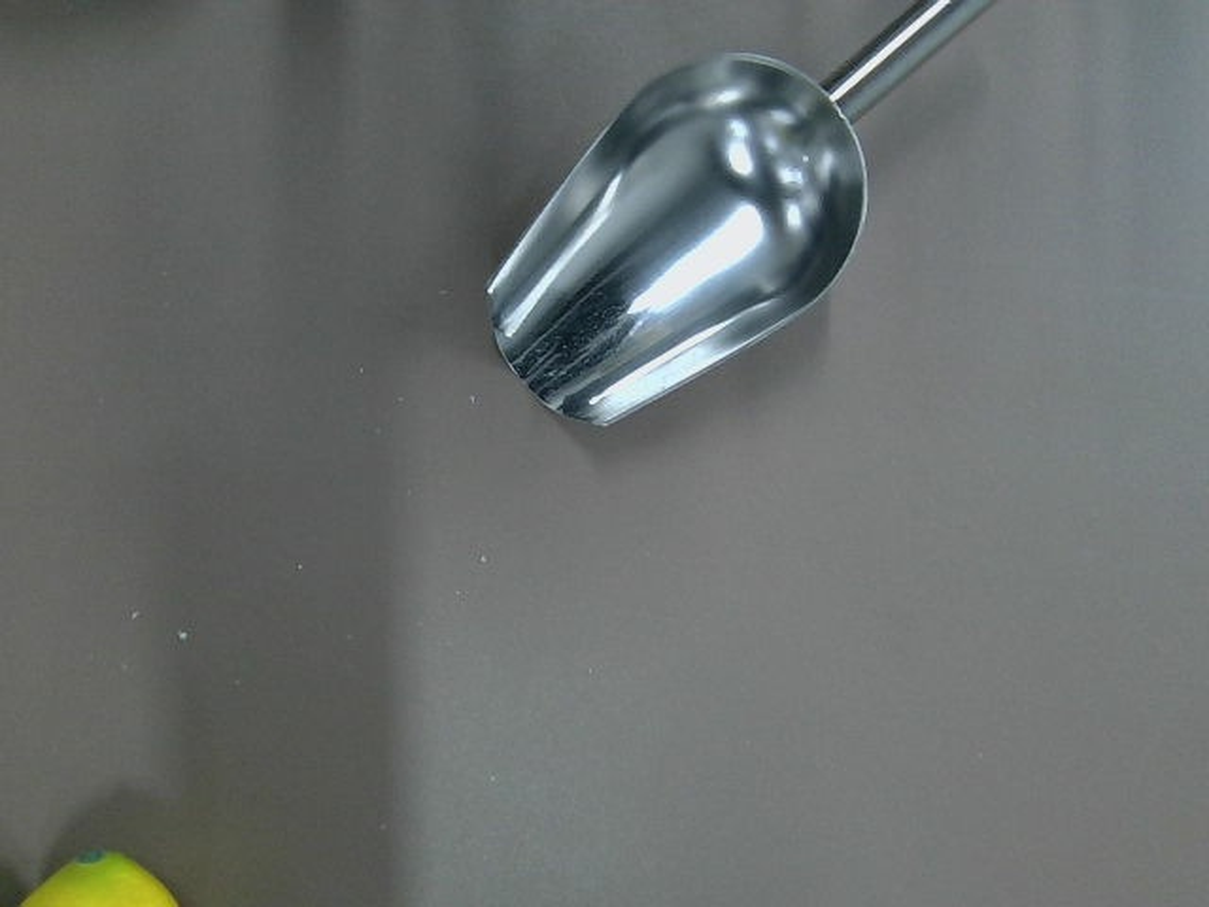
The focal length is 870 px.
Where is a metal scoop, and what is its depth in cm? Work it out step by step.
Pixel: (707, 218)
Edges: (639, 95), (844, 265)
Size in pixels = sqrt((844 - 639)**2 + (265 - 95)**2) = 266 px
Real size ~ 9.5 cm
Distance from the camera = focal length * real size / size in pixels = 870 * 9.5 / 266 = 31.1 cm
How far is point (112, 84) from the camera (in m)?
0.332
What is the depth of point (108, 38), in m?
0.331
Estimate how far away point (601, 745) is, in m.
0.347
